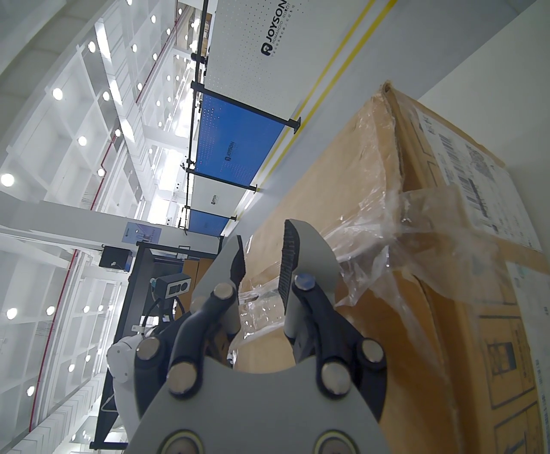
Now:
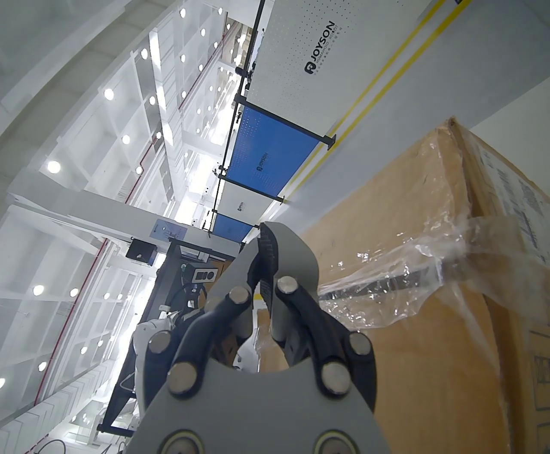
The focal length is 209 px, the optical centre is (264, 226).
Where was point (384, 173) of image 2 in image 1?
[328, 152]
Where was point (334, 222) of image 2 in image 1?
[287, 208]
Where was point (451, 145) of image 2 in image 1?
[384, 113]
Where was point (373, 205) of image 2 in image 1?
[317, 187]
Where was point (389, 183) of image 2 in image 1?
[331, 162]
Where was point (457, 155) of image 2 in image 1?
[390, 123]
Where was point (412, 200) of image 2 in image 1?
[350, 179]
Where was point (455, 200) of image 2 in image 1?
[388, 174]
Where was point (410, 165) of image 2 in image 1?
[349, 140]
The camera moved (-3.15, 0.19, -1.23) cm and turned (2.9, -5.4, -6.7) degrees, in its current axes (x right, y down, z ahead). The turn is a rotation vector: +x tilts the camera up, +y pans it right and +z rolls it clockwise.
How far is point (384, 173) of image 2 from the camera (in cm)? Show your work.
In image 1: (328, 152)
Lens distortion: too large to triangulate
Depth ≈ 17.3 cm
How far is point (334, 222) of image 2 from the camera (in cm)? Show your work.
In image 1: (287, 208)
Lens distortion: small
Corrected for the turn = (287, 208) rotated by (-2.9, 5.4, 6.7) degrees = (308, 222)
Disparity in x = 308 − 334 = -26 px
Pixels from centre = 308 − 264 = 44 px
Depth = (focal length × move right − pixels from centre × move ahead) ÷ disparity = (209 × (-3.15) − 44 × (-1.23)) ÷ (-26) = (-658.35 − (-54.12)) ÷ (-26) = -604.23 ÷ (-26) = 23.2 cm
